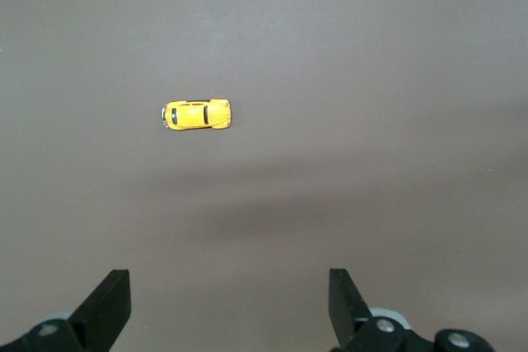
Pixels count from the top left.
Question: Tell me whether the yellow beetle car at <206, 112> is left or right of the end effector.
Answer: I'm going with left.

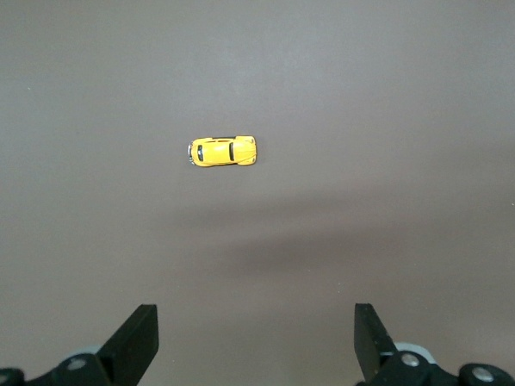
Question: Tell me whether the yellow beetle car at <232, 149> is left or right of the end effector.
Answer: I'm going with left.

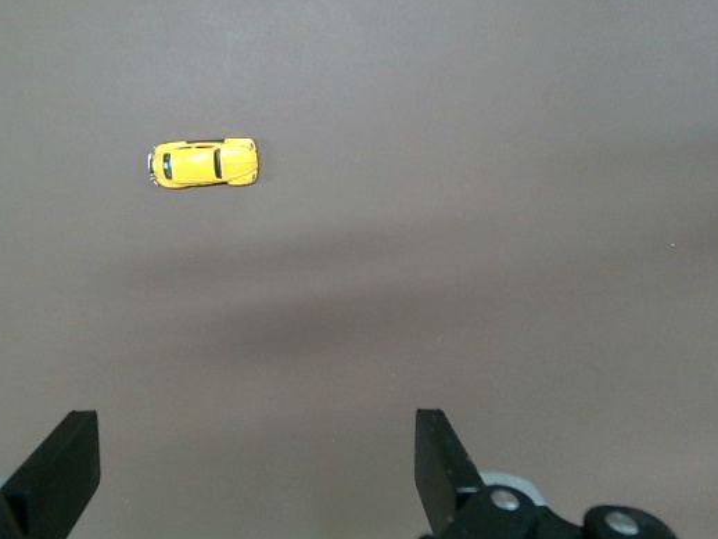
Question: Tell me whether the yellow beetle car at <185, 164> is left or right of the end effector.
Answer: I'm going with left.

